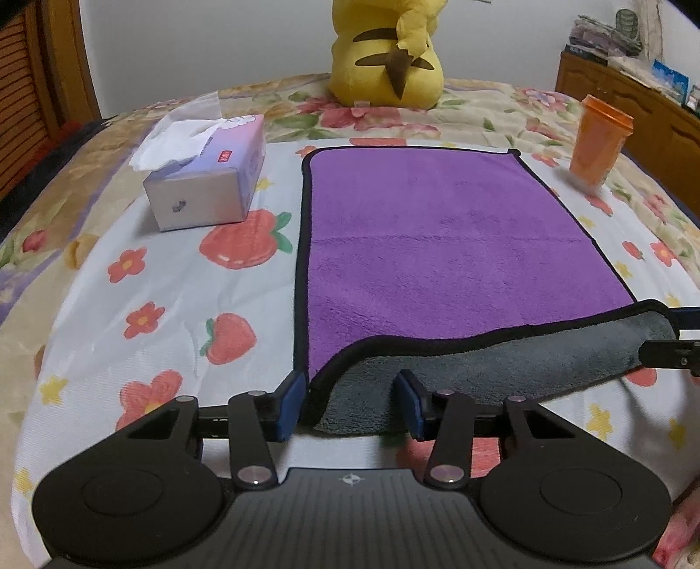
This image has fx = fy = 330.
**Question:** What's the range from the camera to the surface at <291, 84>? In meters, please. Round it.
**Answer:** 0.68 meters

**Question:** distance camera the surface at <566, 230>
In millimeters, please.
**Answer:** 277 millimeters

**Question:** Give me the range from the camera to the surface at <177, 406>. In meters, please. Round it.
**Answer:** 0.09 meters

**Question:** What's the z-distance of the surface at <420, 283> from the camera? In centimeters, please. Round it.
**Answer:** 22 centimeters

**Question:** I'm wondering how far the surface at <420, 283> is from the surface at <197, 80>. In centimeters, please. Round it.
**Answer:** 165 centimeters

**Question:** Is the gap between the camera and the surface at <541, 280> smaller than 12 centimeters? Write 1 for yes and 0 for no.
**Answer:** 0

